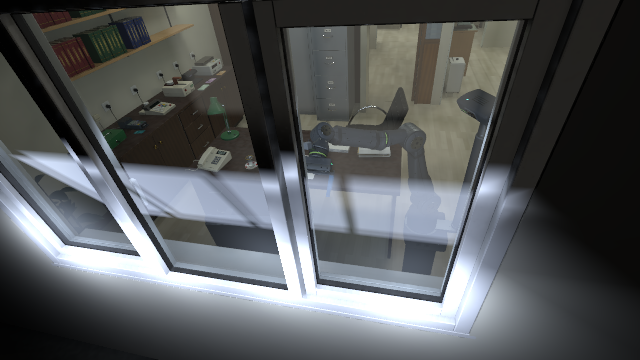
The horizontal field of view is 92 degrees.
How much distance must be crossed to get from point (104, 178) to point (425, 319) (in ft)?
3.741

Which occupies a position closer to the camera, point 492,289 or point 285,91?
point 285,91

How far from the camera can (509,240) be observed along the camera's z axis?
2.488ft

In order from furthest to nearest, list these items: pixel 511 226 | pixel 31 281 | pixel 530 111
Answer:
pixel 31 281
pixel 511 226
pixel 530 111

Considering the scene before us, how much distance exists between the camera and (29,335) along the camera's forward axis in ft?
7.439

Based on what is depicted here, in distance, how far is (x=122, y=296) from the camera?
1.516 metres

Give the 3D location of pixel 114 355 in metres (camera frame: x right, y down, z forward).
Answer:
(-1.395, 1.191, 2.106)

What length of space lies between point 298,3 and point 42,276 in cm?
190.3

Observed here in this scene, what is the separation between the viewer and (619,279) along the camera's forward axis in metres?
0.758

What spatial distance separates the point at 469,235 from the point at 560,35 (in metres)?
0.483

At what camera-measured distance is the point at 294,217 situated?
0.910 m

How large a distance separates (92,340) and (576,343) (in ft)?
8.776

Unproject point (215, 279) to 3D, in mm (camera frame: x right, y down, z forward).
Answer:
(-420, 400, 1248)

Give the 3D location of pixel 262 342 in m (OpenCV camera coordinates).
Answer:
(-0.276, 0.779, 1.487)

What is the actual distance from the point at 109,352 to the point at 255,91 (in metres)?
2.393

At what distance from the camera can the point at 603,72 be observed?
499 millimetres

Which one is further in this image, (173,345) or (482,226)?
(173,345)

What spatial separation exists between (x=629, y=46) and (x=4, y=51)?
1.288 metres

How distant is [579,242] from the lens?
716 mm

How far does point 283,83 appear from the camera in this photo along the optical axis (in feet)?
2.148

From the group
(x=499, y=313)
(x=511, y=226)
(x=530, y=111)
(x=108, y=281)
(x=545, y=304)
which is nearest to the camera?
(x=530, y=111)

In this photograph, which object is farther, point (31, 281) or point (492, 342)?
point (31, 281)

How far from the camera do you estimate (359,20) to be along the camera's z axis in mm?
548
